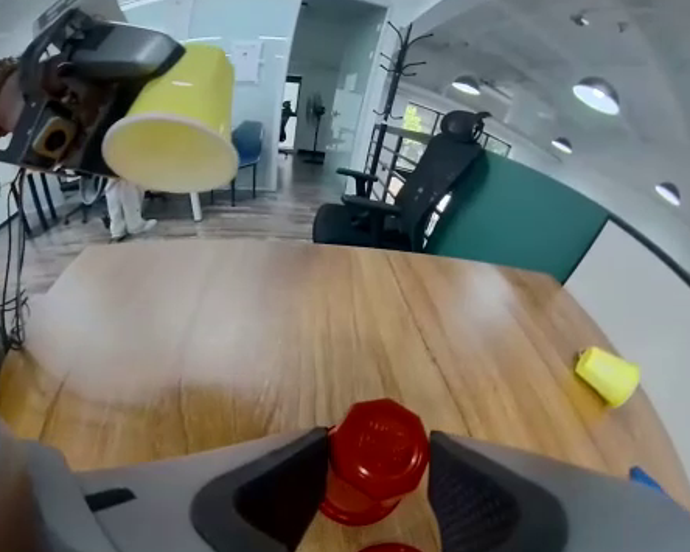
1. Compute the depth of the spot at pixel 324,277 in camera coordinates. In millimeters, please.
approximately 312 millimeters
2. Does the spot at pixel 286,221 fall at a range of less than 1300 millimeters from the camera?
no
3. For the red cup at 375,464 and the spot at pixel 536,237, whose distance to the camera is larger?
the spot at pixel 536,237
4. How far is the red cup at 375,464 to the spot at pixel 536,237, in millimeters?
approximately 764 millimeters
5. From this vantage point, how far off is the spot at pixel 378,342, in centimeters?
approximately 23.5 centimeters
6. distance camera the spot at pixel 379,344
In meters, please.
approximately 0.233 meters
